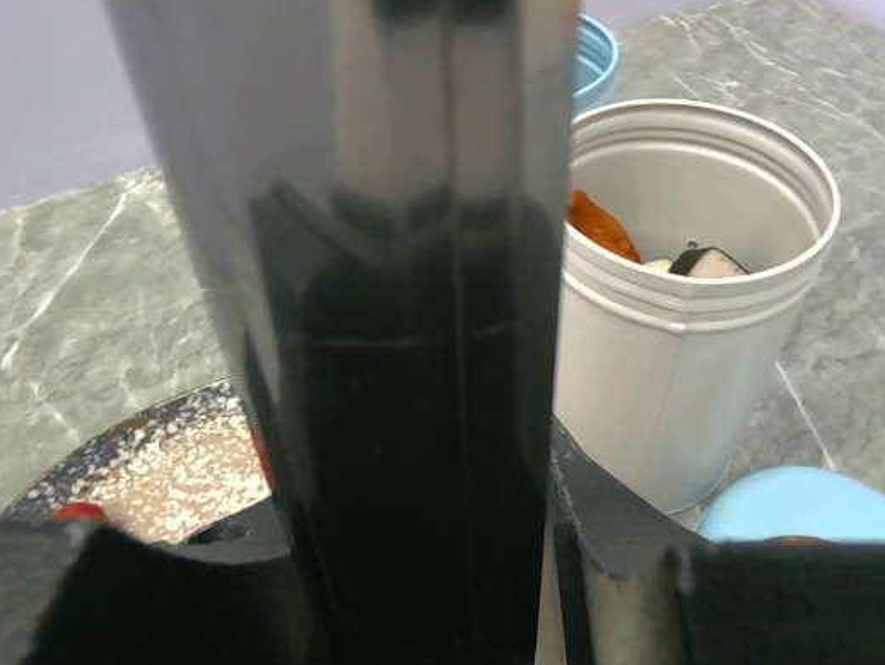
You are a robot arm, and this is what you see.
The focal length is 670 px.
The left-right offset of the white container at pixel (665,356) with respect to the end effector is 0.06 m right.
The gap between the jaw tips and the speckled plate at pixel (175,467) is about 0.23 m.
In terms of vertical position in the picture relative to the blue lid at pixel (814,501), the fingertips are further up.
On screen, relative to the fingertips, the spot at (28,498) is lower.
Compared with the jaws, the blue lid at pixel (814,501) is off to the right.
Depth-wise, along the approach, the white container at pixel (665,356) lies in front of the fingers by 0.06 m.
